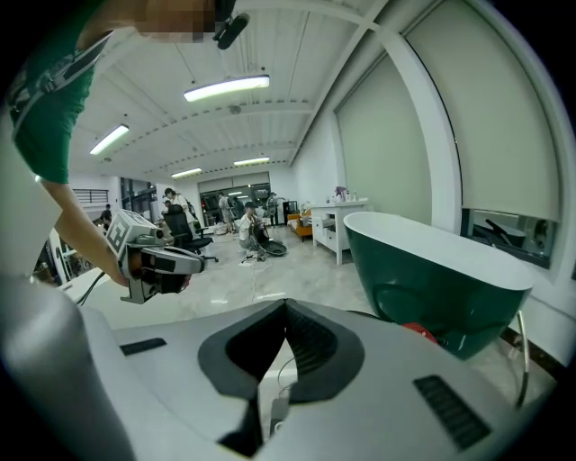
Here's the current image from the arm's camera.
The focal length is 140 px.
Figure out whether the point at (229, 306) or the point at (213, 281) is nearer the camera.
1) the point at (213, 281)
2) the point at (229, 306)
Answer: 2) the point at (229, 306)
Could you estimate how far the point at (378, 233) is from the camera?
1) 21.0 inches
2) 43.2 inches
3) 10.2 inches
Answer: 2) 43.2 inches
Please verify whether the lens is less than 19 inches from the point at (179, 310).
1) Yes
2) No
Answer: 2) No
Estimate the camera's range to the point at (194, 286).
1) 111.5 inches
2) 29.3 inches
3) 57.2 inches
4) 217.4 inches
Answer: 3) 57.2 inches
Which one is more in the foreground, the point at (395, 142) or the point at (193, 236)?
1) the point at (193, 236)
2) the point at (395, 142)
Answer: 2) the point at (395, 142)
